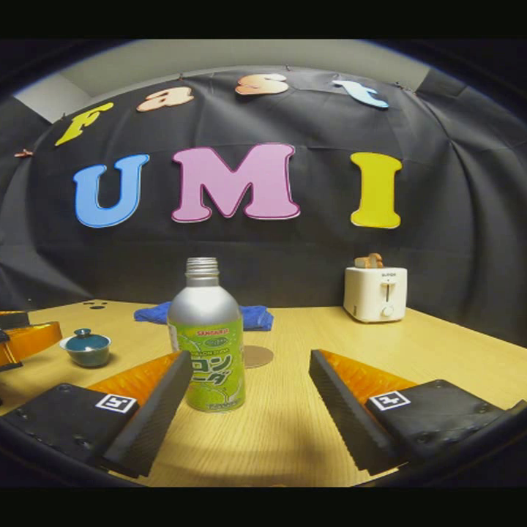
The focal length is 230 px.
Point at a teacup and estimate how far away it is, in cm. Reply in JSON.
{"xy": [87, 348], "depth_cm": 25.9}
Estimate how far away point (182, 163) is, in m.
0.618
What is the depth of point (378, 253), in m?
0.623
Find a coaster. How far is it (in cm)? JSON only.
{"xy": [258, 356], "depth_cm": 35.6}
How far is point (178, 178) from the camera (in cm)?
62.9
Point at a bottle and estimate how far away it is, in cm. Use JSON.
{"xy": [207, 340], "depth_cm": 17.4}
